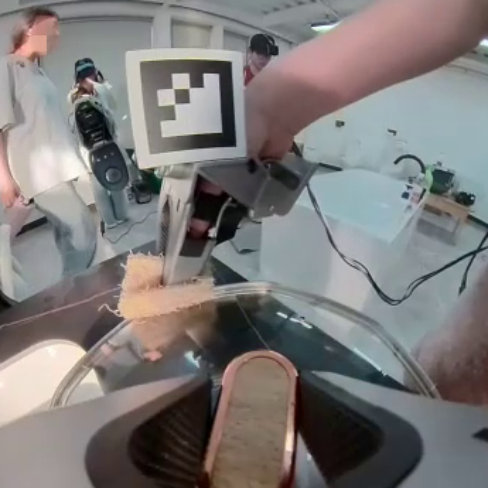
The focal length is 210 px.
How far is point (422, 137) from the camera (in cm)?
251.7
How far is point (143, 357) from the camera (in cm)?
16.6
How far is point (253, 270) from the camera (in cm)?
152.5
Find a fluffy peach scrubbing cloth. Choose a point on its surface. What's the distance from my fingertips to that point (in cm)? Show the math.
Where the fingertips would meet: at (268, 368), depth ≈ 11.0 cm
Fluffy peach scrubbing cloth: at (144, 297), depth ≈ 17.7 cm
Ahead = object depth − fingertip depth = 17.7 − 11.0 = 6.7 cm
Right of the fingertips ≈ -10.5 cm
Down from the fingertips ≈ -2.9 cm
Distance = √(ahead² + right² + down²) = √(6.7² + (-10.5)² + (-2.9)²) = 12.8 cm
